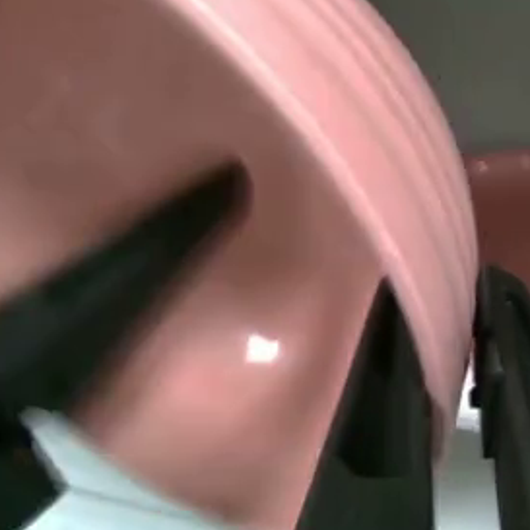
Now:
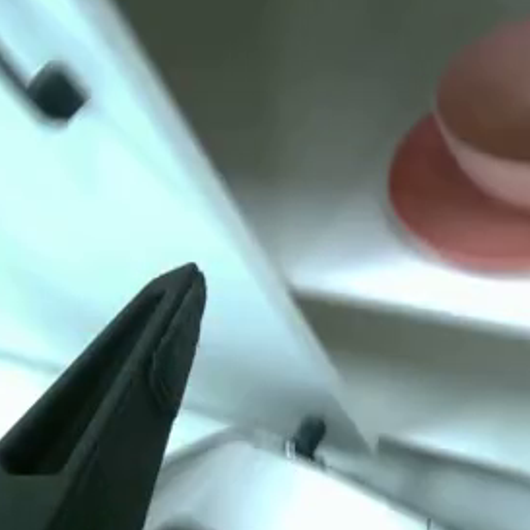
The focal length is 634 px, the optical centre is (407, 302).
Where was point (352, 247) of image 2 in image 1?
hidden
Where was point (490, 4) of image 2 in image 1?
[462, 75]
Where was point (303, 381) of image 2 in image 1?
hidden
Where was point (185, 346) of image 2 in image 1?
on the gripper
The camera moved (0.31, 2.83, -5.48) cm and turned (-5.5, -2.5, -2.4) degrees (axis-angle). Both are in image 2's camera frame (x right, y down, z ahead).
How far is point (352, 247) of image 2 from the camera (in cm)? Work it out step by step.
Match in image 1: hidden, so can't triangulate
Estimated depth ≈ 43.0 cm
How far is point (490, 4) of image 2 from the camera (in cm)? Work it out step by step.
Match in image 1: (462, 75)
Lens distortion: small
Corrected for the turn = (462, 75) rotated by (5.5, 2.5, 2.4) degrees = (504, 6)
Disparity in x = 504 - 490 = 14 px
Pixels from centre = 504 - 407 = 97 px
Depth = (focal length × move right - pixels from centre × move ahead) / disparity = (634 × 0.31 - 97 × (-5.48)) / 14 = (196.54 - (-531.56)) / 14 = 728.1 / 14 = 52.0 cm
